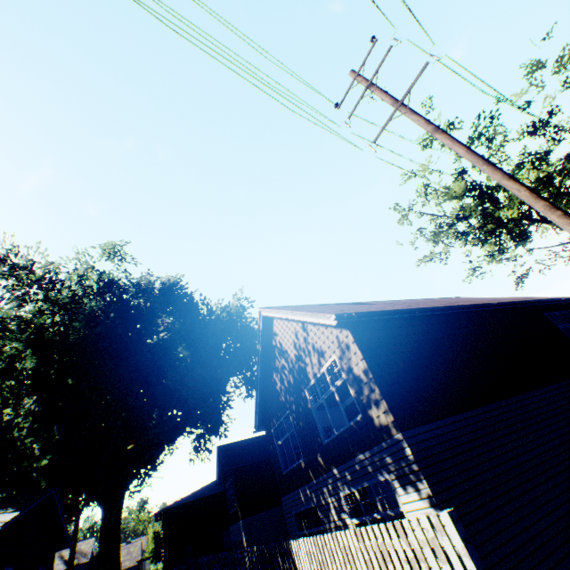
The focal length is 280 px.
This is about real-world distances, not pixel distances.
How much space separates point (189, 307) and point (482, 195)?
28249mm

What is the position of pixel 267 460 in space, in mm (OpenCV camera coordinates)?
(-1449, 14603, 23781)

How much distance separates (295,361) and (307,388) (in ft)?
4.50

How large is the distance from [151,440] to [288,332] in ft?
78.8

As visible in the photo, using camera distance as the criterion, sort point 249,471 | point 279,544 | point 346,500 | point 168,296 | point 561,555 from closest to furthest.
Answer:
point 561,555
point 279,544
point 346,500
point 249,471
point 168,296

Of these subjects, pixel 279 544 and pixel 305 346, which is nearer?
pixel 279 544

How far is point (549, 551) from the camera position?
6199 mm

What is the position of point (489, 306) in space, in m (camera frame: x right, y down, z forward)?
(8.35, 0.89, 11.65)

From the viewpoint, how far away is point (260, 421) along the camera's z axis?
52.5 ft

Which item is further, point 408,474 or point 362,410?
point 362,410

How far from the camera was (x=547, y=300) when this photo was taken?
529 inches

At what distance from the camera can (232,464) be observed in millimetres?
22688

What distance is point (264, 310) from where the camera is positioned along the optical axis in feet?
46.4

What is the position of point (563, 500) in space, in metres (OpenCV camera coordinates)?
(6.97, 5.39, 7.14)

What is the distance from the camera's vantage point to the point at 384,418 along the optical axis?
297 inches

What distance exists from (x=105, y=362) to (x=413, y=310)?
27.5m

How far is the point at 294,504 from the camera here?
1261cm

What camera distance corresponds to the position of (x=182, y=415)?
27781 mm

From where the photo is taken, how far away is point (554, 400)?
953 cm

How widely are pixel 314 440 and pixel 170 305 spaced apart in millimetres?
23270

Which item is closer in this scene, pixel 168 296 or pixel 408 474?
pixel 408 474

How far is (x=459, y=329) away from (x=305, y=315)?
18.8 ft

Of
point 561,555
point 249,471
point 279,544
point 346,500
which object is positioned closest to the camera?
point 561,555
